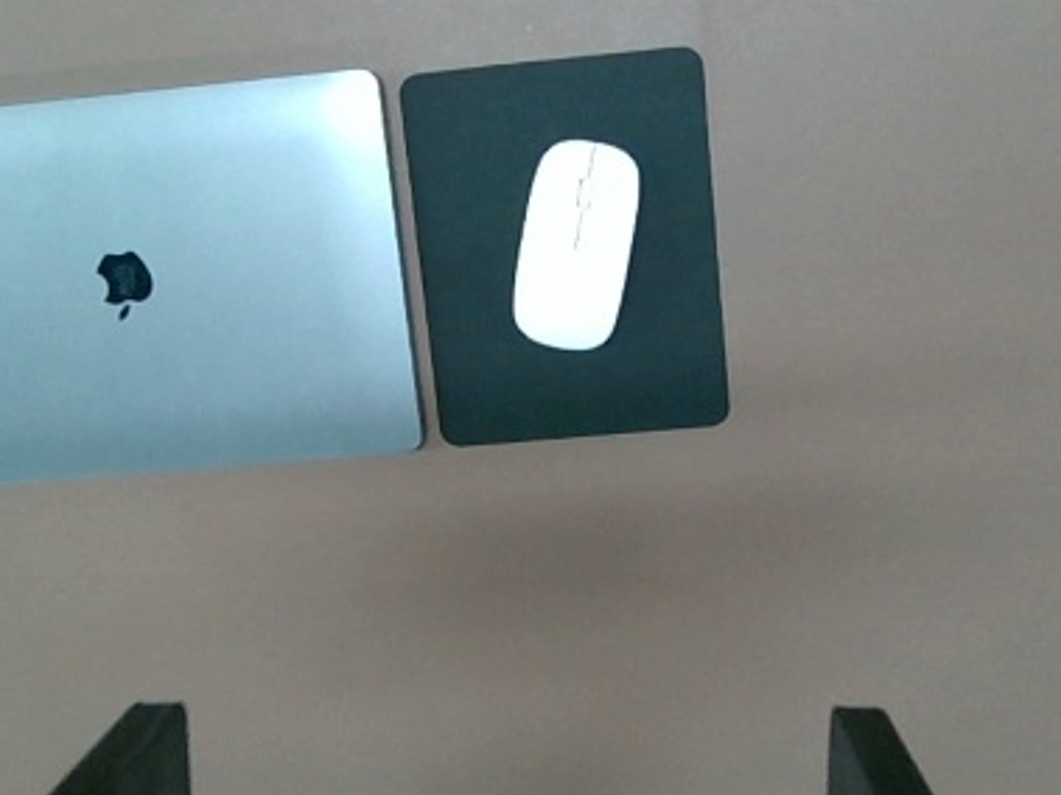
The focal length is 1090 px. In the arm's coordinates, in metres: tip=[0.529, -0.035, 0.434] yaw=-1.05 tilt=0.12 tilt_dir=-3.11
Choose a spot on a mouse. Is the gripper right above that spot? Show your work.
Mouse: at (575, 256)
Where the gripper would land: (606, 282)
Gap right in the picture: about -0.016 m
Gap up in the picture: about 0.014 m
Picture right, in the arm's axes = (cos(yaw), sin(yaw)) = (cos(-1.05), sin(-1.05)) = (0.498, -0.867)
Picture up, in the arm's axes = (-sin(yaw), cos(yaw)) = (0.867, 0.498)
Move = gap right * picture right + gap up * picture up = -0.016 * (0.498, -0.867) + 0.014 * (0.867, 0.498) = (0.004, 0.021) m
Target = tip + move = (0.529, -0.035) + (0.004, 0.021) = (0.533, -0.014) m
Length of the move = sqrt(0.004^2 + 0.021^2) = 0.021 m
Lined up (within 0.02 m)? 0.021 >= 0.02, so no
